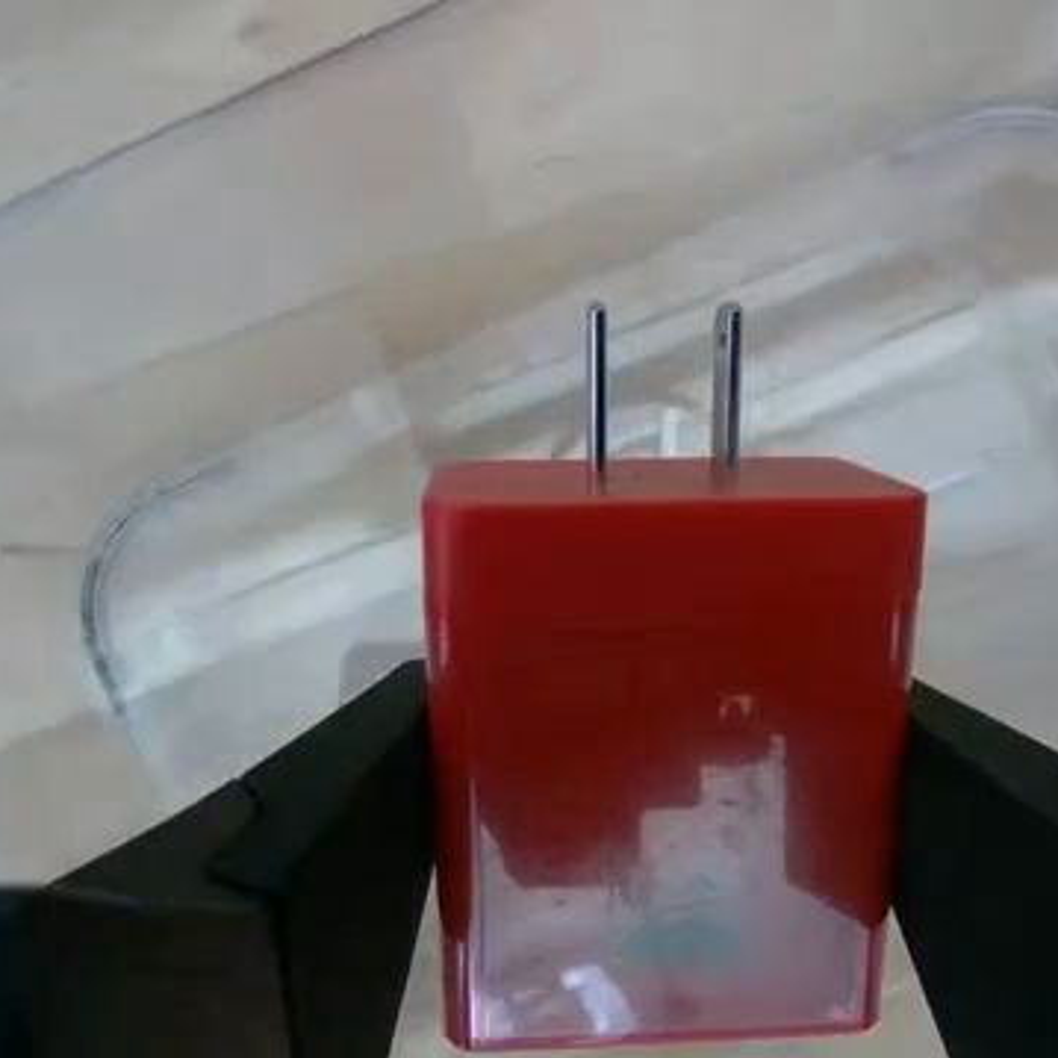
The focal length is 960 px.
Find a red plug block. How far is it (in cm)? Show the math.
Location: (673, 599)
Edges: (432, 682), (909, 668)
Size in the image = √((909 − 432)² + (682 − 668)²) = 477 px
Real size ≈ 4.3 cm
Distance from the camera = focal length × real size / size in the image = 960 × 4.3 / 477 = 8.7 cm
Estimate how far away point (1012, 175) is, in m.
0.189
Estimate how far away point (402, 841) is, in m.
0.085
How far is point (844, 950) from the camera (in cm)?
9.1
